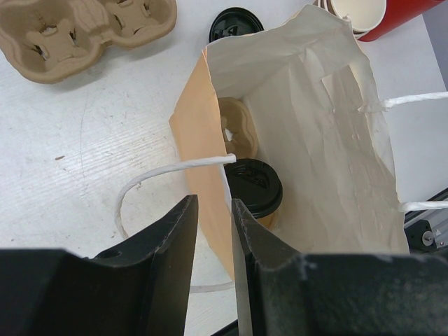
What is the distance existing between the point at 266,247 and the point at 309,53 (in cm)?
21.1

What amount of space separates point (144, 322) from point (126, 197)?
35.8 centimetres

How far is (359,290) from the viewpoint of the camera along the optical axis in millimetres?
31

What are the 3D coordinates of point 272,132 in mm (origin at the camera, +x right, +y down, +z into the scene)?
(65, -51, 360)

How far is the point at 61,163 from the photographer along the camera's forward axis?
1.237 feet

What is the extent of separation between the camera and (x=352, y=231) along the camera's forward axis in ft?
0.86

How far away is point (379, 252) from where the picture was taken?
22.9cm

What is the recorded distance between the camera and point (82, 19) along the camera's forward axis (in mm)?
331

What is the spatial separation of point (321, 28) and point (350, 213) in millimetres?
164

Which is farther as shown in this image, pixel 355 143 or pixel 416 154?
pixel 416 154

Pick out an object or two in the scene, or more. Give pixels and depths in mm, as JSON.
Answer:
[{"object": "takeout coffee", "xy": [256, 188], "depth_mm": 341}, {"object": "pulp carrier", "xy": [84, 28], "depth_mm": 333}]

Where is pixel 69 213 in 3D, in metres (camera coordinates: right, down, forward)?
(-0.214, 0.059, 0.380)

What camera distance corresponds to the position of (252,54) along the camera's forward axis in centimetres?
23.2

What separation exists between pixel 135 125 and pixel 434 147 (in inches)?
22.79

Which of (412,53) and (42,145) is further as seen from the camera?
(412,53)

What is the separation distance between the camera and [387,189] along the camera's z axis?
0.21 m

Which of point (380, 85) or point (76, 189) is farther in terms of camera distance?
point (380, 85)

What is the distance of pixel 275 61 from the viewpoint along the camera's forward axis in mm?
263
